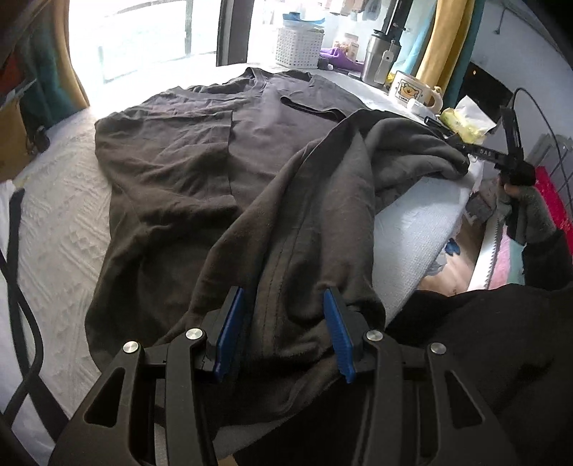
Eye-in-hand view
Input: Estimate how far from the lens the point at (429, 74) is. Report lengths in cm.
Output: About 61.1cm
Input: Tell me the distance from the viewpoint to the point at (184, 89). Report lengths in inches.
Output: About 11.3in
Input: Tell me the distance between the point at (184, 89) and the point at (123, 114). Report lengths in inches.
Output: About 5.2in
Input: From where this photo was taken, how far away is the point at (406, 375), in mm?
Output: About 61mm
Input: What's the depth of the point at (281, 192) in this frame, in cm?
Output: About 14.7cm
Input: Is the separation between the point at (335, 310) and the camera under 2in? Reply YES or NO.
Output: NO
